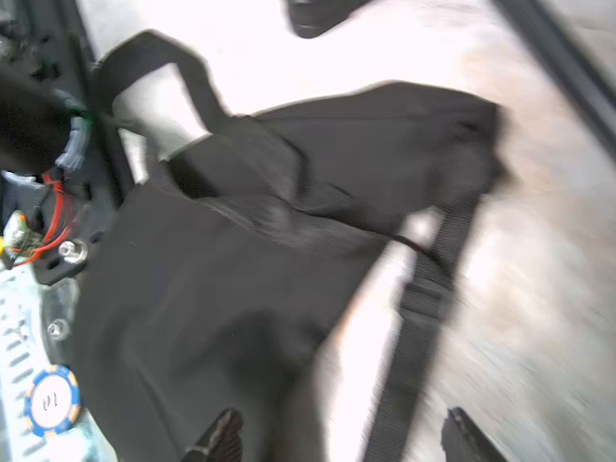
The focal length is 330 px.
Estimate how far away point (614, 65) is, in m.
0.208
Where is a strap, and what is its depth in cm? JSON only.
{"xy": [424, 302], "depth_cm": 18.5}
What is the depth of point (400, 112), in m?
0.203
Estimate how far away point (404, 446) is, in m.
0.174
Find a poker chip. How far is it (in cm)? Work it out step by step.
Position in the image: (51, 399)
Edges: (43, 370), (59, 433)
Span in the image = sqrt((59 - 43)^2 + (433 - 370)^2) = 65 px
Real span: about 3.8 cm
Distance = focal length * real span / span in the image = 330 * 3.8 / 65 = 19.3 cm
